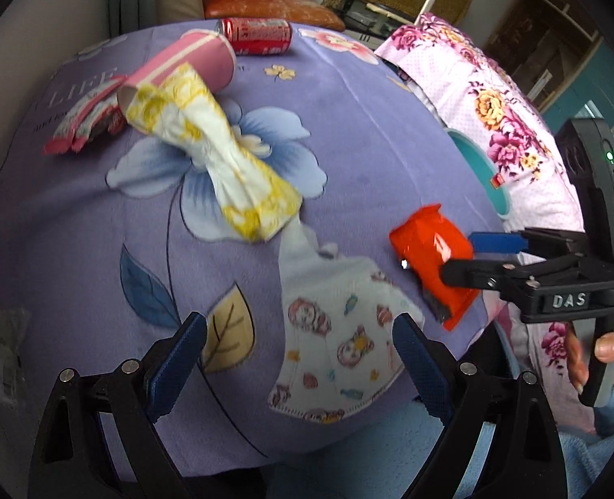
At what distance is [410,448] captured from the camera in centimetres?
12.7

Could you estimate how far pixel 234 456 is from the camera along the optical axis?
3.88 inches

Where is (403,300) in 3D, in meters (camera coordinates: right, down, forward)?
(0.066, 0.035, 0.160)

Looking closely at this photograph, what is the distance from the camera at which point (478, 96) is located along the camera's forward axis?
45.8 cm

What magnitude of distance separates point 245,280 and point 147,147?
13.1 centimetres

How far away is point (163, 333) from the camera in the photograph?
0.381ft

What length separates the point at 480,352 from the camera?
21.0 centimetres

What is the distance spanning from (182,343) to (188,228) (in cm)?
8.3

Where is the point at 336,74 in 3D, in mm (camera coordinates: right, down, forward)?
(43, -238, 279)

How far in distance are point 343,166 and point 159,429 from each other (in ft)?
0.759

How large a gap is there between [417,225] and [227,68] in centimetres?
19.6

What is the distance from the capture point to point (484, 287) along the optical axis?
0.397 feet

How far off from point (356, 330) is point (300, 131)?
0.562ft

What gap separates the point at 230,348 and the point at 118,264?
0.086 meters

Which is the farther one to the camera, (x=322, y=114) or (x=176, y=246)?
(x=322, y=114)

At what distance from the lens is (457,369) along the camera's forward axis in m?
0.066

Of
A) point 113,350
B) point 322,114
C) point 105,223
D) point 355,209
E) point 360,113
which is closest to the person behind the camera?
point 113,350

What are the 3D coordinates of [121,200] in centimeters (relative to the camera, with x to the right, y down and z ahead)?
(-12.7, -3.4, 13.5)

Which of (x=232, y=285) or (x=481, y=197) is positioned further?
(x=481, y=197)

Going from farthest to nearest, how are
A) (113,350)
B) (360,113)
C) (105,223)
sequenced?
(360,113) > (105,223) > (113,350)

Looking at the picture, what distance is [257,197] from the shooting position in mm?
149

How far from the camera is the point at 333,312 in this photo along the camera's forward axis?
0.464 ft

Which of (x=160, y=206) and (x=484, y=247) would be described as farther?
(x=484, y=247)
